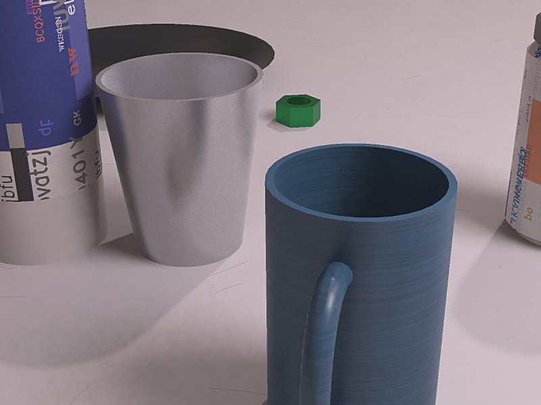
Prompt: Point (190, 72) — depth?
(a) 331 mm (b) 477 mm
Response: b

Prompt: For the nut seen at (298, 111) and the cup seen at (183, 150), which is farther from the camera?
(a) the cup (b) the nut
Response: b

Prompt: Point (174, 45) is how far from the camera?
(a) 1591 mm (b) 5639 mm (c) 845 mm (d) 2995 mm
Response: c

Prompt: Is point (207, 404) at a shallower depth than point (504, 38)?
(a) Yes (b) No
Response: a

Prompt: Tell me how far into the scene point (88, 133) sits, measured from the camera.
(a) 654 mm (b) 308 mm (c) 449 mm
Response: c

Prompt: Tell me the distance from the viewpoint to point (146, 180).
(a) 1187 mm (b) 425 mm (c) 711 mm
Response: b

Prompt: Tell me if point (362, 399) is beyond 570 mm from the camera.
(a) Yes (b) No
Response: b

